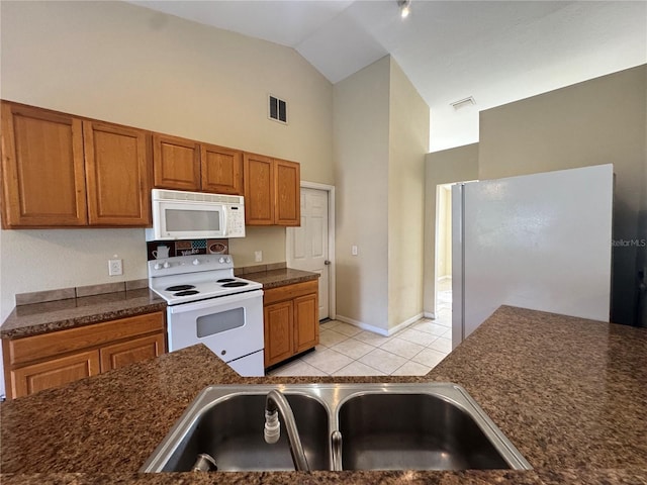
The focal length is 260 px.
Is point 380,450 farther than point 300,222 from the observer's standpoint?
No

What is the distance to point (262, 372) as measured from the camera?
7.86 feet

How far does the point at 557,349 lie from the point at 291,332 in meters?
2.20

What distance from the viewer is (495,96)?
3.96m

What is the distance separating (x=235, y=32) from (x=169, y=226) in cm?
236

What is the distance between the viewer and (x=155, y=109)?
2398 millimetres

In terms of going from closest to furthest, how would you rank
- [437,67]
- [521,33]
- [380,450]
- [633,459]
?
[633,459]
[380,450]
[521,33]
[437,67]

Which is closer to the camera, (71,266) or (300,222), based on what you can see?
(71,266)

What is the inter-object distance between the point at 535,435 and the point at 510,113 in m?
2.86

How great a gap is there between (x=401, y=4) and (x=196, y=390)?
356 centimetres

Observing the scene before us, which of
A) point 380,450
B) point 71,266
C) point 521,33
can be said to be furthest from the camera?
point 521,33

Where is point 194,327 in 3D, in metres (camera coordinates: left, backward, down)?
(0.98, -1.98, 0.65)

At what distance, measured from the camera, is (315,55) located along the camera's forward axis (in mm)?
3496

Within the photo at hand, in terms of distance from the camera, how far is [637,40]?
2.82m

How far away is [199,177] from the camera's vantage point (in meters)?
2.35

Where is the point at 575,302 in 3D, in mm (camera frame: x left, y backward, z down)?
(-1445, -1482, 345)

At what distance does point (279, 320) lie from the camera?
2.64m

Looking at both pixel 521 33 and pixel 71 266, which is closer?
pixel 71 266

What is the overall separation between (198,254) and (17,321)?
1.28 m

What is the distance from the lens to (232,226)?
2457 mm

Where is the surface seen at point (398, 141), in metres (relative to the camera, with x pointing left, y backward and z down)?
(-1.03, -3.54, -1.37)

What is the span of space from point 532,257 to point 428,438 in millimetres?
1362

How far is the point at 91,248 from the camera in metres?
2.12
